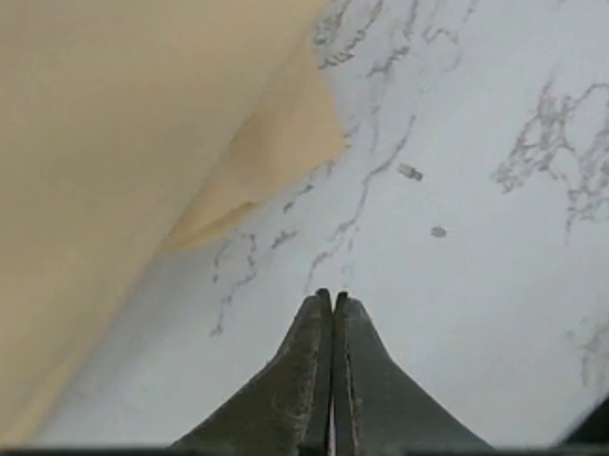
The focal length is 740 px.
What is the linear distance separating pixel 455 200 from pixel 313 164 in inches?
2.52

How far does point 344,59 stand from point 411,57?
2.8 centimetres

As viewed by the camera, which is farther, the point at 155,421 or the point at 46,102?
the point at 155,421

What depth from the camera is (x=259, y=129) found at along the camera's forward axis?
21.2 centimetres

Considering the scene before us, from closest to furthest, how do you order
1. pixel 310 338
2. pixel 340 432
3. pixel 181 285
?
pixel 340 432 < pixel 310 338 < pixel 181 285

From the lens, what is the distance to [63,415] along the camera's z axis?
0.199 metres

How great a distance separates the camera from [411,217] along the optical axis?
0.836 feet

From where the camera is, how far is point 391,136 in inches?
9.60

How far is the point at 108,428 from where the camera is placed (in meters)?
0.207

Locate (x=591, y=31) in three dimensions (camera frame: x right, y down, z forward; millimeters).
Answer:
(116, -80, 291)

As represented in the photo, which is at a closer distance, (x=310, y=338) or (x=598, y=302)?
(x=310, y=338)

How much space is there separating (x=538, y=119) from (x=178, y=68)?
169 millimetres

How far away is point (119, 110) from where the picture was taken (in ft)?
0.512

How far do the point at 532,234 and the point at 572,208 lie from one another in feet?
0.084

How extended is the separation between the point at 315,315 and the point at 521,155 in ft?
0.568

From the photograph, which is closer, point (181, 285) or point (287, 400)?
point (287, 400)

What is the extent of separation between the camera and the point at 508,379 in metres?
0.298

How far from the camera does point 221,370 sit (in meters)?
0.223

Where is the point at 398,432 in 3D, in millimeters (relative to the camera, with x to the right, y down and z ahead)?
(11, 23, 82)

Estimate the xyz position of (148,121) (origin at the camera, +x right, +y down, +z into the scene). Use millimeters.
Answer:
(-33, -23, 159)

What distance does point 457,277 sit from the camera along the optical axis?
10.69 inches

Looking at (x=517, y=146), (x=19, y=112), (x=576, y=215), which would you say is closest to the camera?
(x=19, y=112)
